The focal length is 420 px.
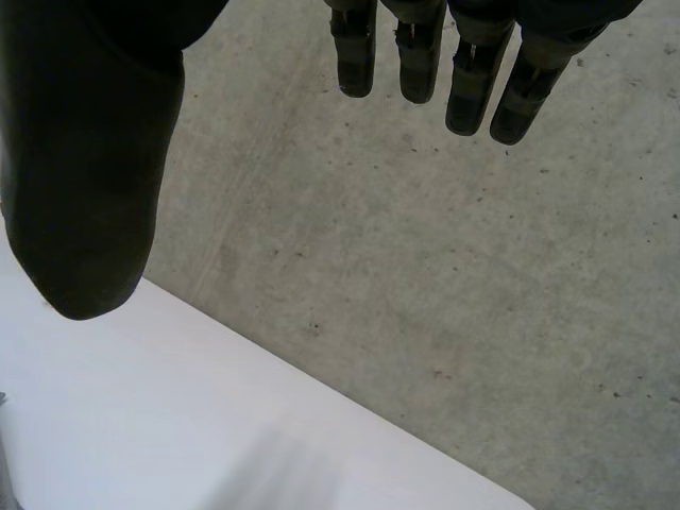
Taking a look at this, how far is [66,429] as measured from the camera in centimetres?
36.2

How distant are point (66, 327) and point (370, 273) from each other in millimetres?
408

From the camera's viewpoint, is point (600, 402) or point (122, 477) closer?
point (122, 477)

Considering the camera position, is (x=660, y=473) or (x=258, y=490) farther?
(x=660, y=473)

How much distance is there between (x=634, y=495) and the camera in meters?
0.603

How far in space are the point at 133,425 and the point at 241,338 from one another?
0.282m

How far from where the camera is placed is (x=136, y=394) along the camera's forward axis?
0.443 meters

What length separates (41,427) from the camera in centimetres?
35.2

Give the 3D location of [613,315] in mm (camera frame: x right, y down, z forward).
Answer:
(392, 90, 586)

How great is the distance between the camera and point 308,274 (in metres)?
0.667

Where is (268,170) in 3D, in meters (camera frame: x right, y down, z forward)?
(-0.108, -0.129, 0.666)

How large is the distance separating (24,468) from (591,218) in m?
0.682

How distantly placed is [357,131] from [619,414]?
1.847 ft

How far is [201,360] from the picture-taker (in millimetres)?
565

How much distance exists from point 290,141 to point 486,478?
1.969 ft

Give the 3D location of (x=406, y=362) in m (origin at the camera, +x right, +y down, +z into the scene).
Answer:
(0.109, 0.173, 0.649)

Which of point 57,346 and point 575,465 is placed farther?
point 575,465

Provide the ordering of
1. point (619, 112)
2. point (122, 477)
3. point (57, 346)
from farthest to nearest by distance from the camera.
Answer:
point (619, 112) → point (57, 346) → point (122, 477)

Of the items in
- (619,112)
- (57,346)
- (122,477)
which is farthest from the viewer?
(619,112)

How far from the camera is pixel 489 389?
2.061 ft

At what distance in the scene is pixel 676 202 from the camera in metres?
0.559

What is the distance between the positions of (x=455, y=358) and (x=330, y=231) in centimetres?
27.2

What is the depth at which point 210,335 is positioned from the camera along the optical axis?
64.3cm
